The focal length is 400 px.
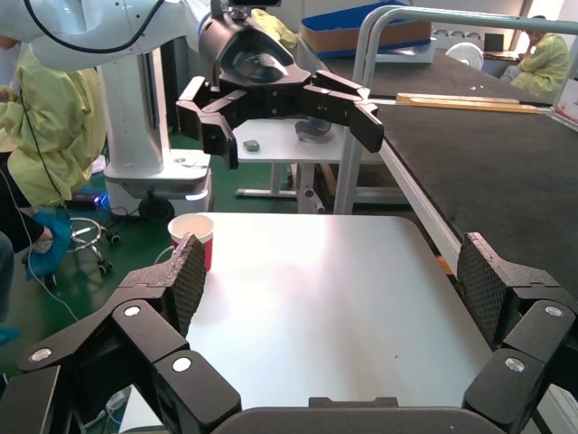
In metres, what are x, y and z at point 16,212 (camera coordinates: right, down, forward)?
(-0.998, -0.018, 1.473)

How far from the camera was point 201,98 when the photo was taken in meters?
0.300

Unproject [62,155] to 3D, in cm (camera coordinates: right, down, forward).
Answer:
(-83.6, -22.9, 148.5)

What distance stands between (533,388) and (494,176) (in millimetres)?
756

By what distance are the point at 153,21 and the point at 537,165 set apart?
759 mm

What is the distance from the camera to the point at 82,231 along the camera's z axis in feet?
6.455

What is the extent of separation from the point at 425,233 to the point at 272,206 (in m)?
1.641

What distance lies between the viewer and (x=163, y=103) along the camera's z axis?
223.1 cm

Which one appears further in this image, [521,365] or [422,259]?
[422,259]

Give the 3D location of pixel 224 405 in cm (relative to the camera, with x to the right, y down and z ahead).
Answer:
(-1.2, 3.4, 7.2)

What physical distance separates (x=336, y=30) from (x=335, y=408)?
177.9 centimetres

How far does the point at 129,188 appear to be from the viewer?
86.85 inches

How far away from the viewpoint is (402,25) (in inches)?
63.68

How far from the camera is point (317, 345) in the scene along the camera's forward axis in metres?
0.639

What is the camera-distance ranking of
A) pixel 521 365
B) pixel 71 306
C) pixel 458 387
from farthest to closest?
pixel 71 306, pixel 458 387, pixel 521 365

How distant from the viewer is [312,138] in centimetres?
154.0

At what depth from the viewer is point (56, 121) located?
1387mm

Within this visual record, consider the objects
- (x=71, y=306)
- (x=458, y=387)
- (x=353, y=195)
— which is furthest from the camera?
(x=71, y=306)

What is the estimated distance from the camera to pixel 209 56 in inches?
14.19

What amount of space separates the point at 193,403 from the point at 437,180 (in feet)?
2.314

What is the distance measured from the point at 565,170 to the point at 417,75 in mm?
858

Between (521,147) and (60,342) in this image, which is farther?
(521,147)

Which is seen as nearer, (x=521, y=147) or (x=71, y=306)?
(x=521, y=147)
